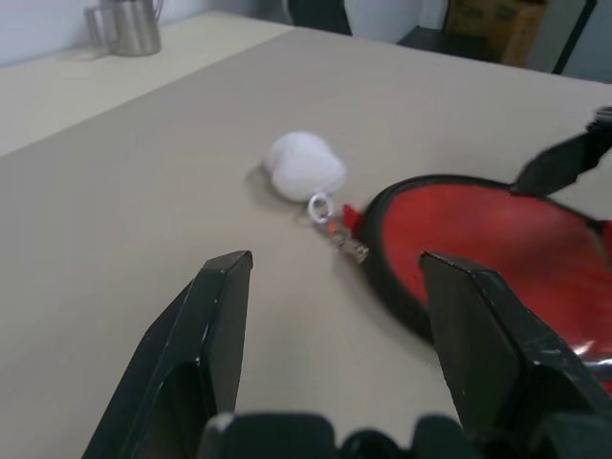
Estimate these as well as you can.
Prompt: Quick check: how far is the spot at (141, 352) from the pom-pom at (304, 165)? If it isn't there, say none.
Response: 8.7 inches

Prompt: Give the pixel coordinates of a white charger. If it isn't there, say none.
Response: none

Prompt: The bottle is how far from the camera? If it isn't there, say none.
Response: none

